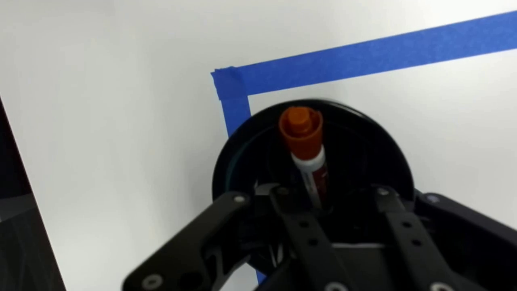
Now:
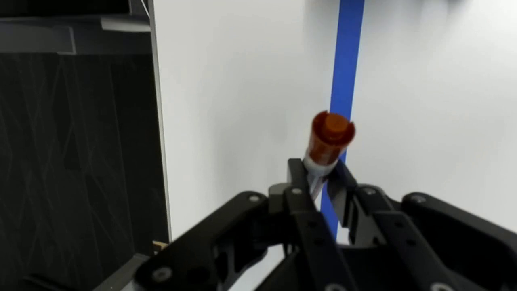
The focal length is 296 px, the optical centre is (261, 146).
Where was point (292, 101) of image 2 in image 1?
out of view
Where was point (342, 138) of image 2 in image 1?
moved
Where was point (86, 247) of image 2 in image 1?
out of view
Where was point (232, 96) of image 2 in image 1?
out of view
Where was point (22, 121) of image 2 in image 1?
out of view
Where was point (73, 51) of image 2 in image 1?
out of view
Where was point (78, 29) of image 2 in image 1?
out of view
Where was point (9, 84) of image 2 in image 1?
out of view
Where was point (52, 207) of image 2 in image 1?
out of view
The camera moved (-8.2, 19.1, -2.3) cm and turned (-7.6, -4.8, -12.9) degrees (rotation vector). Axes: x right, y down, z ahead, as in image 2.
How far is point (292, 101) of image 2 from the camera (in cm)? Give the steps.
In image 1: out of view, so can't triangulate
Depth by eye ≈ 34.6 cm
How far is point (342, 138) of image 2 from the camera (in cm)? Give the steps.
In image 1: it moved, so can't triangulate
Depth by eye ≈ 11.5 cm
